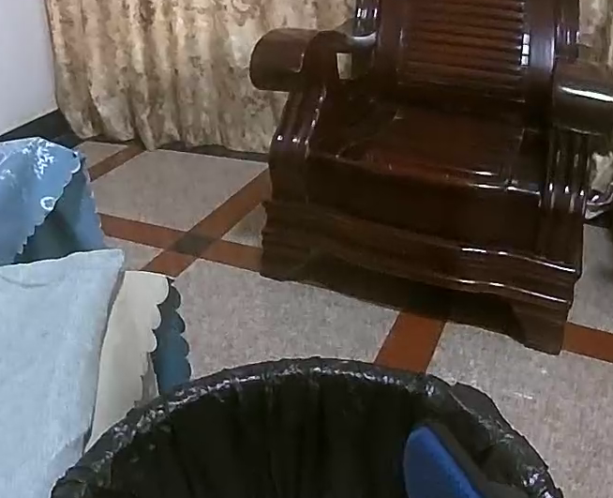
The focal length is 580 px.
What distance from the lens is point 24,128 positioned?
237.9cm

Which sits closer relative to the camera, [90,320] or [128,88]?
[90,320]

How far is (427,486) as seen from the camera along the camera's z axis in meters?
0.112

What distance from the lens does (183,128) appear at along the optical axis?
2391 millimetres

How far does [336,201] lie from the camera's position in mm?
1357

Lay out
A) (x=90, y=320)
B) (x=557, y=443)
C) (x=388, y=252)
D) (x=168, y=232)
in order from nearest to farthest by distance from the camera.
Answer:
1. (x=90, y=320)
2. (x=557, y=443)
3. (x=388, y=252)
4. (x=168, y=232)

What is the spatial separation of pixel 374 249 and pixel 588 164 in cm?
54.1

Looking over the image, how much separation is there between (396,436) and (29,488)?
0.931ft

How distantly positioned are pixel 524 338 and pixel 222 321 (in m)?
0.725

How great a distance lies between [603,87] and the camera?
99.6 cm

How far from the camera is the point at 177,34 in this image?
2194mm

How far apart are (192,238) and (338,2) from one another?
0.984m

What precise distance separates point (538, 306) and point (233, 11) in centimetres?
156.4

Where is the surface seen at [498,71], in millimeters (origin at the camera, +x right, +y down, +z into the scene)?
(582, -509, 1573)

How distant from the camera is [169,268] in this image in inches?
62.03

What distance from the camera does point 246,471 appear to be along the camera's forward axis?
460mm

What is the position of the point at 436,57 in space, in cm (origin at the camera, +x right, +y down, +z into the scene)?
(41.0, -56.5, 164.1)

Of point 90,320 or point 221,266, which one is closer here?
point 90,320

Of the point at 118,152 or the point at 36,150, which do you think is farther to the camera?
the point at 118,152

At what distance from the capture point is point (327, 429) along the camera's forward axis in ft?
1.502

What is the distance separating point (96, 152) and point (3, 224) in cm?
168.1

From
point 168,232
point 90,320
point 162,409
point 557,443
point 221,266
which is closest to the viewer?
point 162,409

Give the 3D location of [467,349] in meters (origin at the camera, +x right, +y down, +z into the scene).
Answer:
(0.374, 0.221, 1.268)
